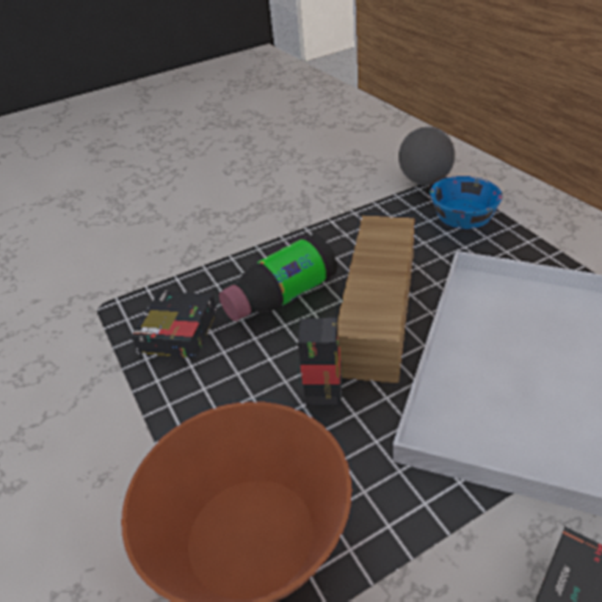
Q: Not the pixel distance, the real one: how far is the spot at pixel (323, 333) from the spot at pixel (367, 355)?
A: 6cm
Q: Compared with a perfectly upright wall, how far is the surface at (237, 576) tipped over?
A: 90 deg
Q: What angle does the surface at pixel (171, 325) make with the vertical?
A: 90 deg
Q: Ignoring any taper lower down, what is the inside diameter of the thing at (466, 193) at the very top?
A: 7cm
